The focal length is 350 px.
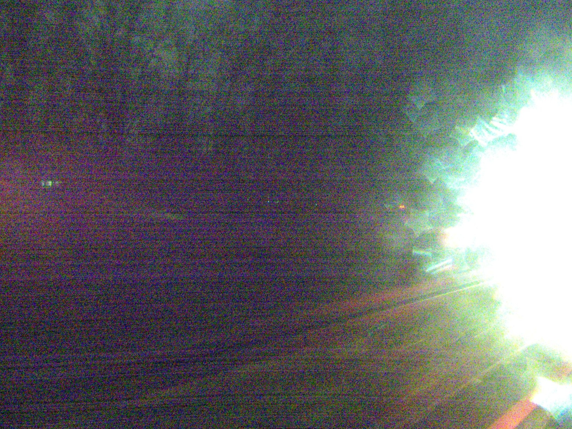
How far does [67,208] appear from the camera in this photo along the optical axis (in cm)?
376

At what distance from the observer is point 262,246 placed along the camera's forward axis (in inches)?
207

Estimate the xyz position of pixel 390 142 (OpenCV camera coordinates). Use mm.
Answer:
(8643, -5721, 28694)

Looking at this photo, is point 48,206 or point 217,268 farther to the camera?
point 217,268

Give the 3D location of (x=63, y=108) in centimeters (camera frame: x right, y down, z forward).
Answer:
(-235, -108, 388)

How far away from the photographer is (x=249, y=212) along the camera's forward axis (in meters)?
4.62

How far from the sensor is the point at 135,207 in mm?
4220

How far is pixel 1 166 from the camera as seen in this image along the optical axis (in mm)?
3478

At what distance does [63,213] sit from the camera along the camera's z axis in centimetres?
386

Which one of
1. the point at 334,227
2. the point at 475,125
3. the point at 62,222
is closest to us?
the point at 62,222

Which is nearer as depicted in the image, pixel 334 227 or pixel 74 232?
pixel 74 232

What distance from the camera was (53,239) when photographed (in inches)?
154

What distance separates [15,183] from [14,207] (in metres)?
0.37

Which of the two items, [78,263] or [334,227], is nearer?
[78,263]

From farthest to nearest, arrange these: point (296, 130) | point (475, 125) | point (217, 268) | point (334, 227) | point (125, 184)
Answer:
1. point (475, 125)
2. point (217, 268)
3. point (334, 227)
4. point (296, 130)
5. point (125, 184)

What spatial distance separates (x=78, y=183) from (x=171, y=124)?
1454 mm

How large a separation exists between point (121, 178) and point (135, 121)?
68 cm

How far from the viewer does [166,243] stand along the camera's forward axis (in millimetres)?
4654

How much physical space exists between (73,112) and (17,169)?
777 mm

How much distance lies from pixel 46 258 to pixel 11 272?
0.89 feet

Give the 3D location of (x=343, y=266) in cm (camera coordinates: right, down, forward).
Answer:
(167, 145, 1016)

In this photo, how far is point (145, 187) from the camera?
475 cm

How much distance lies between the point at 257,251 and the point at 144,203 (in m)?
2.57
